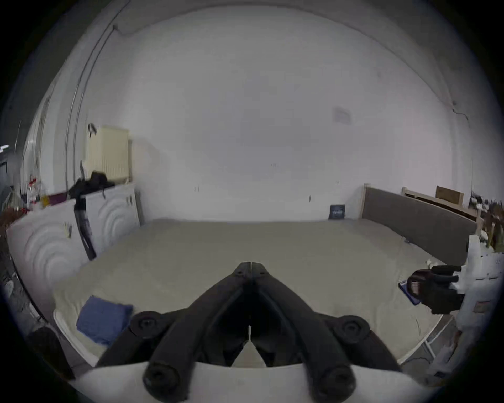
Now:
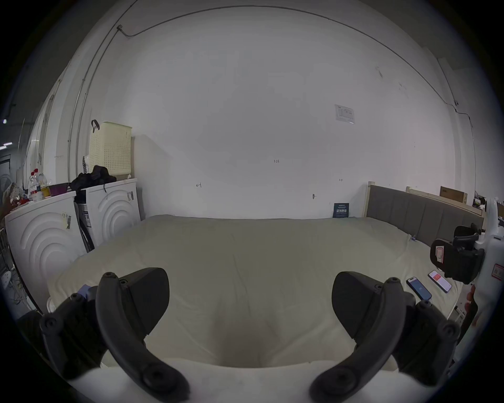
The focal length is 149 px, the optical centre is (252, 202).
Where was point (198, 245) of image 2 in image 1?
[198, 250]
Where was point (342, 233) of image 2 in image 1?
[337, 236]
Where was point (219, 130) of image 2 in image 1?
[217, 133]
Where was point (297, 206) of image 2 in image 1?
[294, 208]
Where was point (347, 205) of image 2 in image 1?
[343, 206]
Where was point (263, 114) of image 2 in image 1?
[261, 117]
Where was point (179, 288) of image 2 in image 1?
[183, 294]
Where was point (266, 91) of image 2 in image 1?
[263, 94]
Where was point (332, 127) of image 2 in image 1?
[328, 130]
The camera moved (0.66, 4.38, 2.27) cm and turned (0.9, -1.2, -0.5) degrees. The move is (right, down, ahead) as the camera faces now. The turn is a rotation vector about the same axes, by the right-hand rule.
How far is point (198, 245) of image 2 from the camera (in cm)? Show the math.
Same point in image 1: (198, 250)
Lens distortion: small
Corrected for the turn = (198, 250) rotated by (-0.9, 1.2, 0.5) degrees = (201, 252)
Disparity in y = 252 − 245 = 7 px, too small to triangulate
Depth ≈ 72.9 cm
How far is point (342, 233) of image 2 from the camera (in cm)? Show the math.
Same point in image 1: (337, 236)
Lens distortion: too large to triangulate
Depth ≈ 85.6 cm
